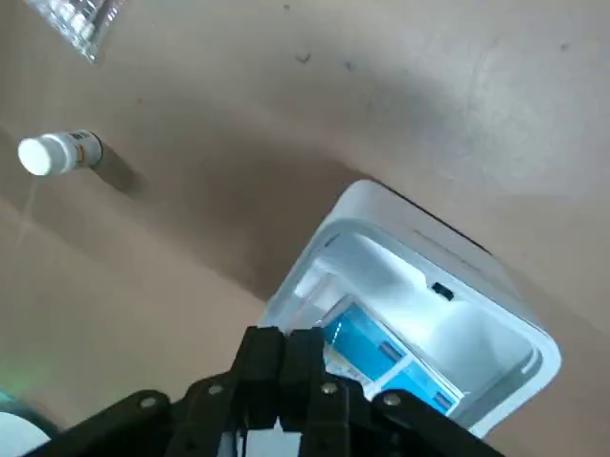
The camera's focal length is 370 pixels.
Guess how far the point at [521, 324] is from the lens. It's roughly 18.4 centimeters from the lens.
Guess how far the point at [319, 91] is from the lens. It's roughly 28.6 centimeters from the lens.
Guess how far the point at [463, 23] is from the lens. It's roughly 24.9 centimeters from the lens.
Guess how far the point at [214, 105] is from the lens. It's roughly 30.9 centimeters from the lens.
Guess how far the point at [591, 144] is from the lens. It's roughly 25.6 centimeters from the lens.
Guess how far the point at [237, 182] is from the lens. It's roughly 32.8 centimeters from the lens.
